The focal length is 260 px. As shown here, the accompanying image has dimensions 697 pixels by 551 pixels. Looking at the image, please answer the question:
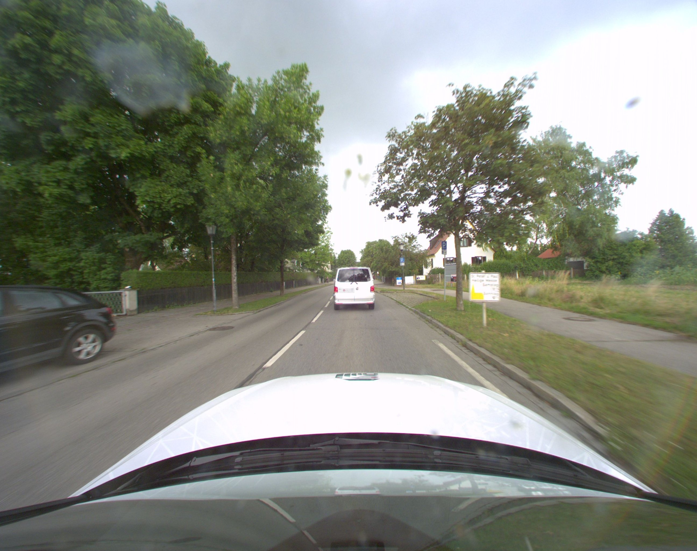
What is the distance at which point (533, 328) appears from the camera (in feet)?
22.0

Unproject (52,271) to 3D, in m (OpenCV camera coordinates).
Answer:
(-13.64, -0.13, 11.82)

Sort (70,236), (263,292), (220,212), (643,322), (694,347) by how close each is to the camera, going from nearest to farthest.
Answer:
(694,347), (643,322), (220,212), (70,236), (263,292)

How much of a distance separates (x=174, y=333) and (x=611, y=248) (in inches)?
1501

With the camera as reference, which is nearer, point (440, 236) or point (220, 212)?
point (220, 212)

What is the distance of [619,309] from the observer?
327 inches

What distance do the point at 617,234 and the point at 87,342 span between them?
40.0 meters

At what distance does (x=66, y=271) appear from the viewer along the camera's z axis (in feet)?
38.9

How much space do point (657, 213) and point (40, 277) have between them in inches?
2014

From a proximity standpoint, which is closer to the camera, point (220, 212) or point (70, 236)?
point (220, 212)

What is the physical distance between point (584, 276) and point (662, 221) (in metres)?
9.11

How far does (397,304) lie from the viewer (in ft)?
45.4

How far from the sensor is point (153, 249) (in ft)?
44.5

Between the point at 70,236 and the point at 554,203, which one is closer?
the point at 70,236

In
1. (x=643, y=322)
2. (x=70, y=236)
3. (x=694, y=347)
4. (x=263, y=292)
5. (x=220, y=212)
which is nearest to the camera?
(x=694, y=347)

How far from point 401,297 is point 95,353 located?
14.7 meters

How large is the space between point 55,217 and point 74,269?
9.65ft

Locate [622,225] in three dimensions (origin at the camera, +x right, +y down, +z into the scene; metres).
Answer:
(25.44, -4.52, 24.67)

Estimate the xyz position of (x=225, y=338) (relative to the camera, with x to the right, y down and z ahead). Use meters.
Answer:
(-3.46, 1.72, 7.05)

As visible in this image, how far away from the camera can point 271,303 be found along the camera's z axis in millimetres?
15896

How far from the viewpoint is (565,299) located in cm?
1108

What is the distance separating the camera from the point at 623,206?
26.7 meters

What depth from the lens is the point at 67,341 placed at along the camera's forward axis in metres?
4.88
